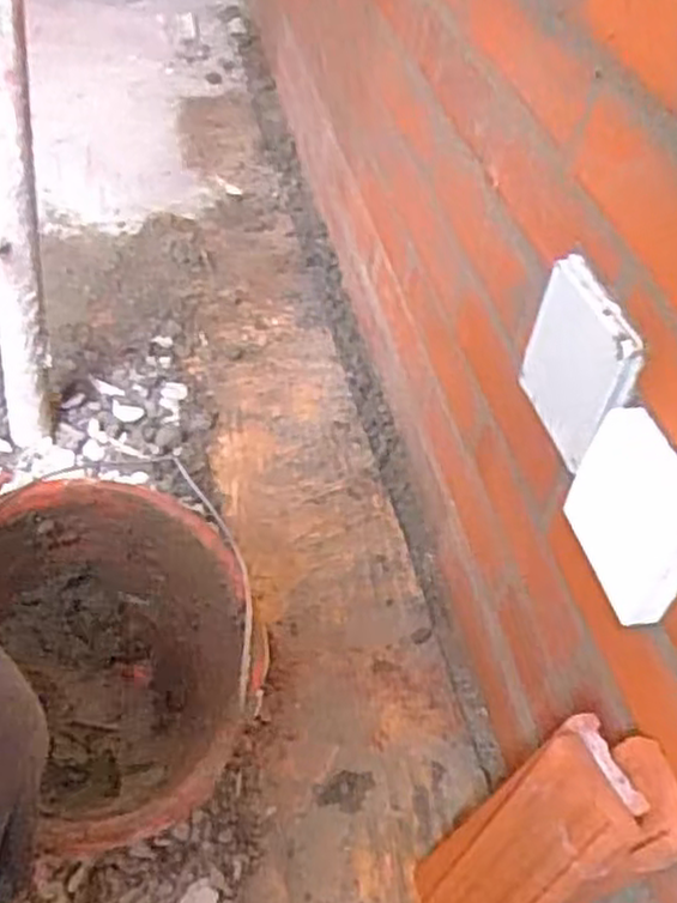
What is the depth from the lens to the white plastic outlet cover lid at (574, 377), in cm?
54.1
